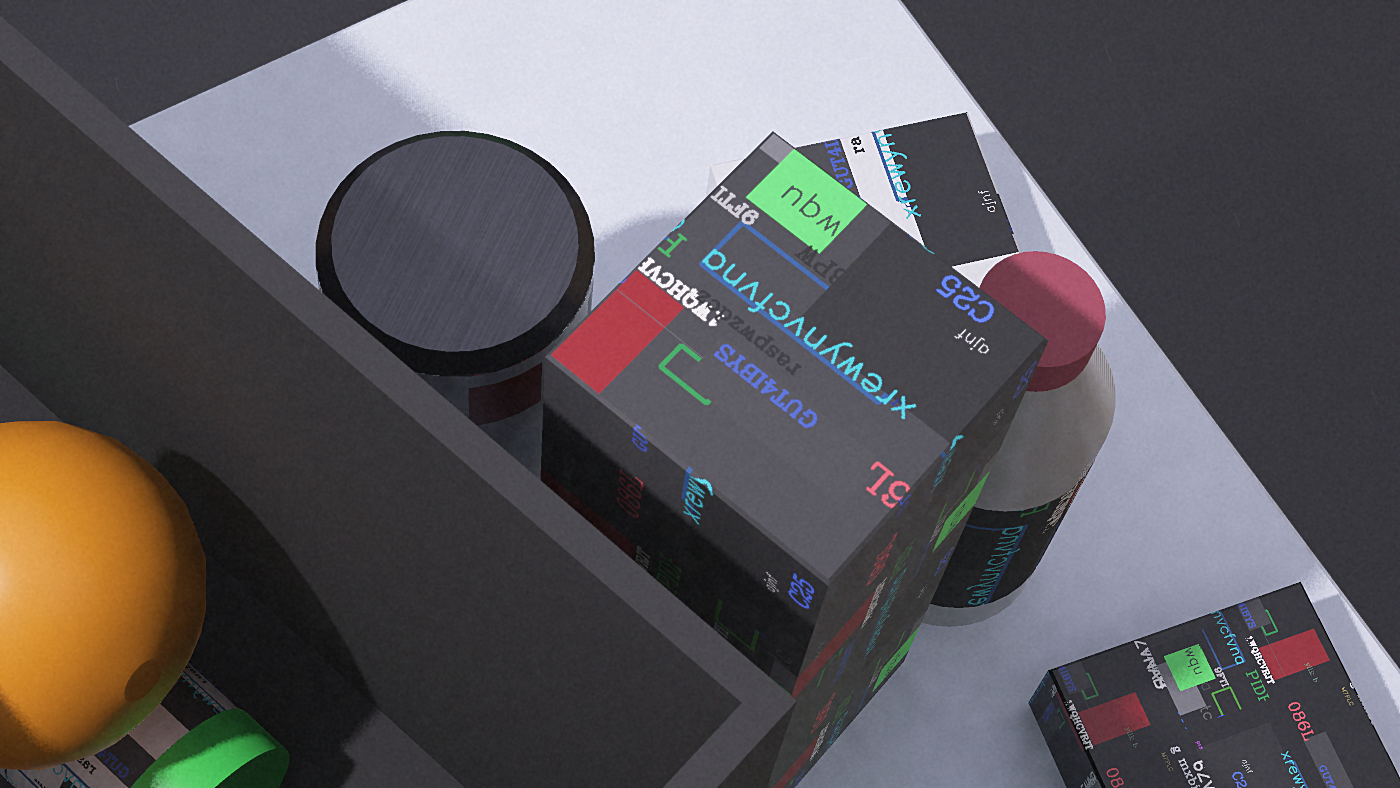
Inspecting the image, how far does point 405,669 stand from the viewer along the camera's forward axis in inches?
23.38

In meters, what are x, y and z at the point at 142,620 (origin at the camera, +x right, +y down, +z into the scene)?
(-0.122, 0.050, 0.537)

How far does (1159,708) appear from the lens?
638mm

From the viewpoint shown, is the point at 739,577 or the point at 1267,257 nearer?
the point at 739,577

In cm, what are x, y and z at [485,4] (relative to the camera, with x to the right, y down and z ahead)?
(-6.6, -12.0, 75.0)

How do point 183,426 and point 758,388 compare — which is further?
point 183,426

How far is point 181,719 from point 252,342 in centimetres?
14.2

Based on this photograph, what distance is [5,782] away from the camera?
2.075ft

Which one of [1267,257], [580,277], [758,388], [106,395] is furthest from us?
[1267,257]

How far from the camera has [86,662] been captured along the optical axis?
529 millimetres

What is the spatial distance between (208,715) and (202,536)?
2.77 inches

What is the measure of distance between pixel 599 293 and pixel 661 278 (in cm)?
22.1

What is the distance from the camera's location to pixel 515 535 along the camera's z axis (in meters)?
0.454

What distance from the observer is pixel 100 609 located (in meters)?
0.528

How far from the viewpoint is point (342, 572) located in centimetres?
57.0

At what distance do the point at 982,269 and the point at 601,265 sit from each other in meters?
0.111

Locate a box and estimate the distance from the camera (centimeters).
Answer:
(789,428), 47.8 centimeters

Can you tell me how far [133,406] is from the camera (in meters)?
0.602
